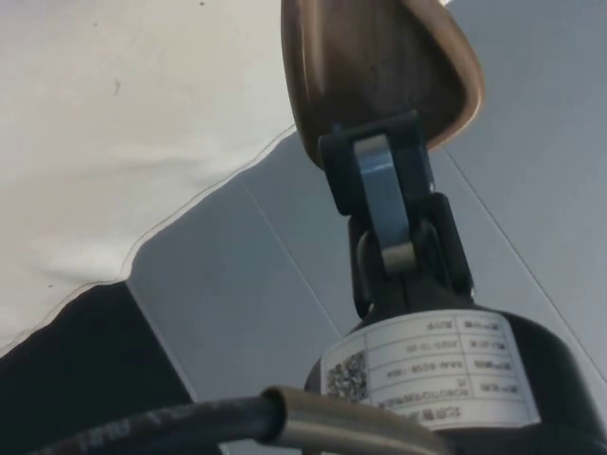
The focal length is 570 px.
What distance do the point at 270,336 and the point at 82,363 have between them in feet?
1.399

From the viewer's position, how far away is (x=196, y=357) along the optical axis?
1.468 metres

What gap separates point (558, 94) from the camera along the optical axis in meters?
1.014

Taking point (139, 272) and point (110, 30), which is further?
point (139, 272)

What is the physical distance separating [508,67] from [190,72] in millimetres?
809

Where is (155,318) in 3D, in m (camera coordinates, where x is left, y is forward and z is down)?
(0.391, 1.504, 0.211)

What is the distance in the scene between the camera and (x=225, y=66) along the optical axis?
41.7 centimetres

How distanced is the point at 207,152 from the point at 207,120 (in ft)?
0.214

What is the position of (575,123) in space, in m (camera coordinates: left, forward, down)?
(-0.470, 1.014, -0.199)

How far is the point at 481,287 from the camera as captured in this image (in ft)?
3.796

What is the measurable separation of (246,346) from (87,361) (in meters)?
0.361

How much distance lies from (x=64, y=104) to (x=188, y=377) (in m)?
1.256

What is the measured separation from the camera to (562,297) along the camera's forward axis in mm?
1089

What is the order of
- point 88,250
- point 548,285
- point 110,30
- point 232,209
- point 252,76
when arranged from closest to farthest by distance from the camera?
point 110,30 < point 252,76 < point 88,250 < point 548,285 < point 232,209

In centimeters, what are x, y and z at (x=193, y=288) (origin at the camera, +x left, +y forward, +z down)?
(27.8, 143.0, 12.6)

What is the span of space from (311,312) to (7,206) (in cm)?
95.9

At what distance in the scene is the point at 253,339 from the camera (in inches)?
54.93

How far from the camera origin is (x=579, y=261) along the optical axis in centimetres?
106.1

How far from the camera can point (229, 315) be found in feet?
4.614

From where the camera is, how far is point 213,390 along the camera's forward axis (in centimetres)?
146.4

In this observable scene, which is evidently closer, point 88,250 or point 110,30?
point 110,30

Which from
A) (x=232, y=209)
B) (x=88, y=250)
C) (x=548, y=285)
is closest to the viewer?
(x=88, y=250)
